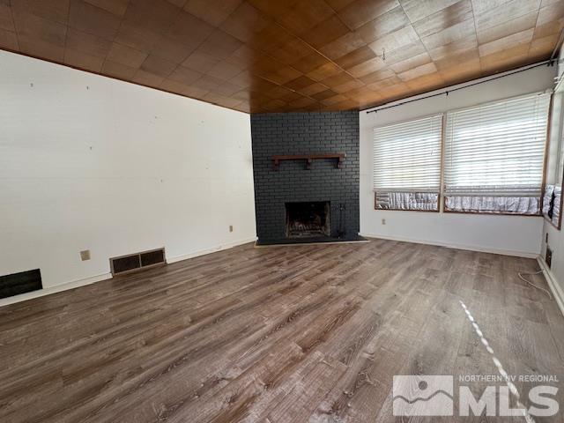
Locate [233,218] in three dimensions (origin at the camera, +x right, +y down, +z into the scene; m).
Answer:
(-0.96, 0.13, 4.30)

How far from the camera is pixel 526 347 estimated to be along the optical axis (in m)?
1.44

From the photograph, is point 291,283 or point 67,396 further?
point 291,283

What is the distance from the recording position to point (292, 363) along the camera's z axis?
4.50 feet

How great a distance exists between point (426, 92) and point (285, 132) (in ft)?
8.39

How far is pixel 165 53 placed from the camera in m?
2.39

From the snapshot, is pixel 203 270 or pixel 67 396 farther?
pixel 203 270

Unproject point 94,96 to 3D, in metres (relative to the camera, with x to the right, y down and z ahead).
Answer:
(-2.37, -1.45, 2.73)

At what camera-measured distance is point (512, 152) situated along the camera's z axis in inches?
120

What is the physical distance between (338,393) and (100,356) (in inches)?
63.5

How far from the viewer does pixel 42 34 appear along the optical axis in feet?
6.68

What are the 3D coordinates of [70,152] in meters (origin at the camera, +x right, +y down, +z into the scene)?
(-2.55, -0.70, 2.60)

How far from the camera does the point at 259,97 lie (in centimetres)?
361

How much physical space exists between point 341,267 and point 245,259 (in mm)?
1494

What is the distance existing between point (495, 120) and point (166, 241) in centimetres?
525

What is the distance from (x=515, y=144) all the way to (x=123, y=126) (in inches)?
214

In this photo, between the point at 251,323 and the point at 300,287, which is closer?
the point at 251,323

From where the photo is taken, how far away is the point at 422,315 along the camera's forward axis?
72.2 inches

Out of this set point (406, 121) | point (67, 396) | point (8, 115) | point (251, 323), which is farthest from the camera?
point (406, 121)

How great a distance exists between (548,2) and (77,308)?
16.8 feet

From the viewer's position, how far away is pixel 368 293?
2.22 metres

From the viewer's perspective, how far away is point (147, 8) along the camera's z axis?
70.8 inches

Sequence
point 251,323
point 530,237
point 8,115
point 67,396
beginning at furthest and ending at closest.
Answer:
point 530,237, point 8,115, point 251,323, point 67,396
